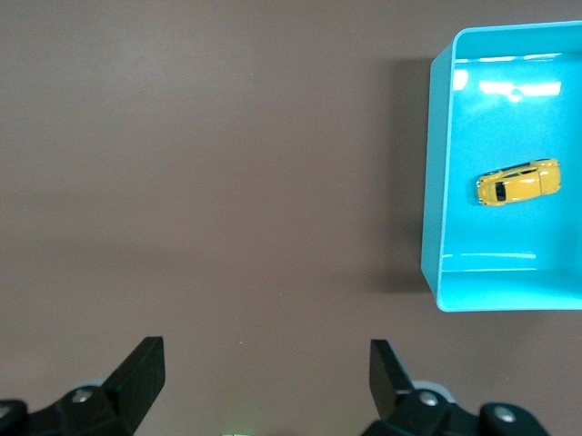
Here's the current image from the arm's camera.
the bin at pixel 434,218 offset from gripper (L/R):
19 cm to the right.
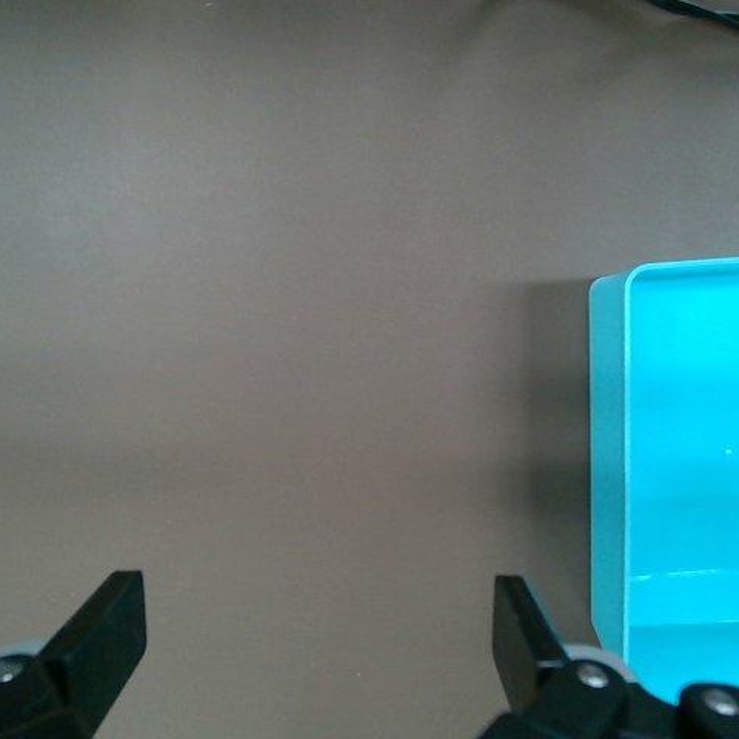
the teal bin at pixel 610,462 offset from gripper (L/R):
19 cm to the right.
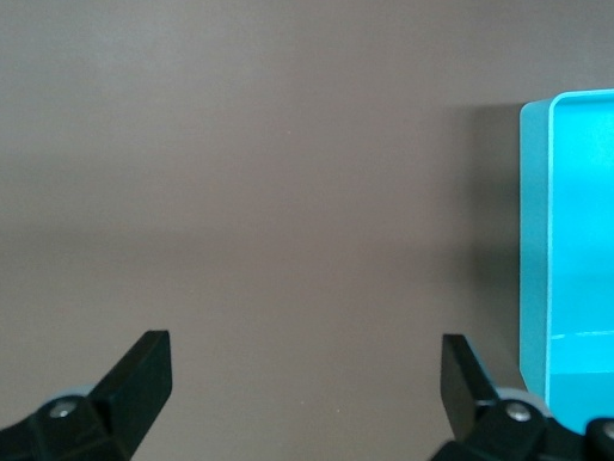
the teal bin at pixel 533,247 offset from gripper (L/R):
20 cm to the right.
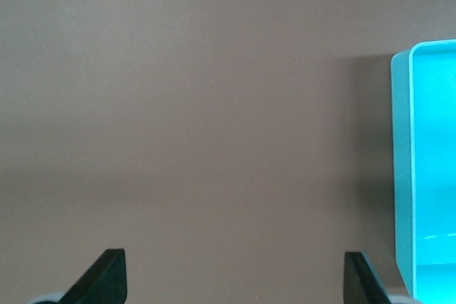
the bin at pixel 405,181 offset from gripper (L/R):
19 cm to the right.
